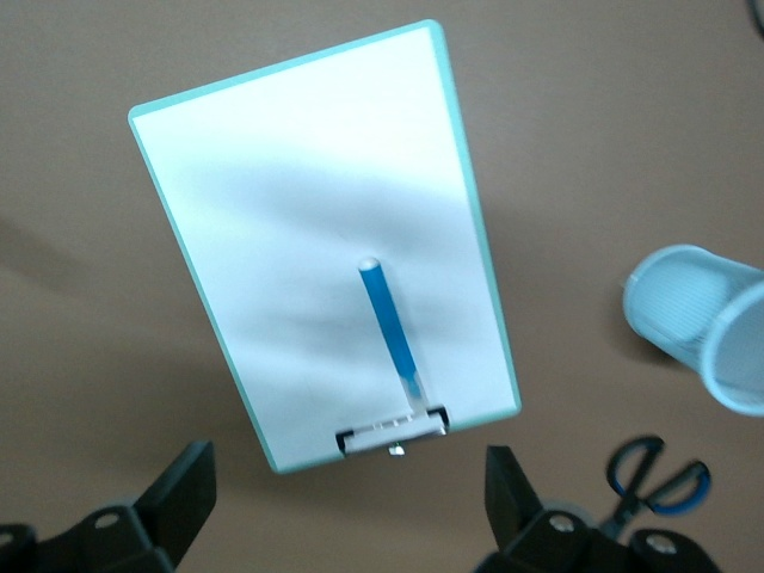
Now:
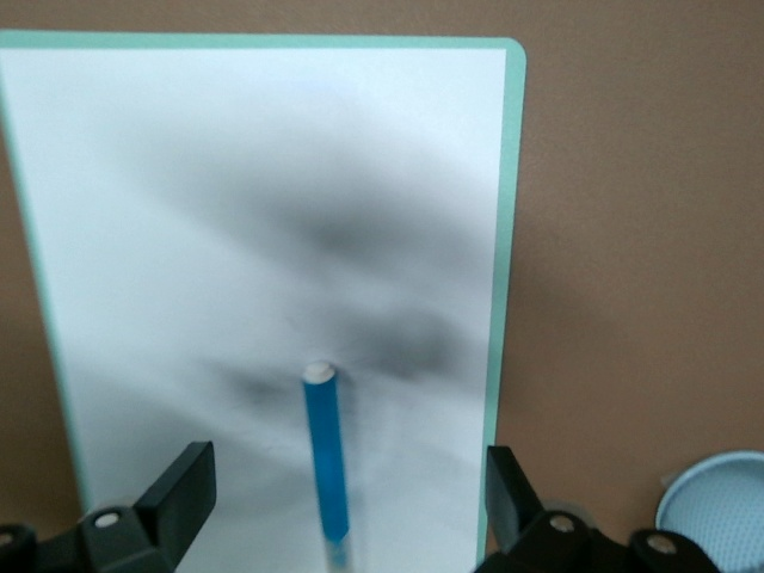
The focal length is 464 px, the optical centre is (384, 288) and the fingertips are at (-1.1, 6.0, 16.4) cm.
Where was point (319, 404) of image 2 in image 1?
[374, 282]
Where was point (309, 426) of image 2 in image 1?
[370, 301]
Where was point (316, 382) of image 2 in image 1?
[368, 269]
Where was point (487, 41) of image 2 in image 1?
[411, 26]
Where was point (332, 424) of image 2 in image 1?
[385, 294]
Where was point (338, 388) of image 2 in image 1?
[384, 272]
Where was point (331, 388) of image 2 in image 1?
[379, 271]
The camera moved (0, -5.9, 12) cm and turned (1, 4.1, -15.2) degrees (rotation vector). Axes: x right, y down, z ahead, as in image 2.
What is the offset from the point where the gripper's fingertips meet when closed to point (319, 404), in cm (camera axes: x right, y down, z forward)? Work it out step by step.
Same point in image 1: (374, 282)
Lens distortion: small
Without the rotation = (374, 282) rotated by (-1, -4.1, 15.2) degrees = (342, 283)
Disparity in y = 283 − 404 = -121 px
Pixels from centre = 283 − 288 = -5 px
Depth = (focal length × move down − pixels from centre × move ahead) / disparity = (464 × (-5.9) − (-5) × 12) / (-121) = (-2737.6 − (-60)) / (-121) = -2677.6 / (-121) = 22.1 cm
Right of the camera = (x − centre x) × depth / focal length = (319 − 384) × 22.1 / 464 = -3.1 cm
Down from the camera = (y − centre y) × depth / focal length = (404 − 288) × 22.1 / 464 = 5.5 cm
From the fingertips = (right, down, depth) − fingertips = (-3.1, 5.5, 22.1) − (-1.1, 6.0, 16.4) = (-2.0, -0.5, 5.7) cm
Is that point where the fingertips would close? no
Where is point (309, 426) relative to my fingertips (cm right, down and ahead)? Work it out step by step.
Same point in image 1: (370, 301)
Lens distortion: small
Without the rotation = (370, 301) rotated by (-1, -4.1, 15.2) degrees = (333, 301)
Disparity in y = 301 − 426 = -125 px
Pixels from centre = 301 − 288 = 13 px
Depth = (focal length × move down − pixels from centre × move ahead) / disparity = (464 × (-5.9) − 13 × 12) / (-125) = (-2737.6 − 156) / (-125) = -2893.6 / (-125) = 23.1 cm
Right of the camera = (x − centre x) × depth / focal length = (309 − 384) × 23.1 / 464 = -3.7 cm
Down from the camera = (y − centre y) × depth / focal length = (426 − 288) × 23.1 / 464 = 6.9 cm
From the fingertips = (right, down, depth) − fingertips = (-3.7, 6.9, 23.1) − (-1.1, 6.0, 16.4) = (-2.6, 0.9, 6.7) cm
Is that point where the fingertips would close? no
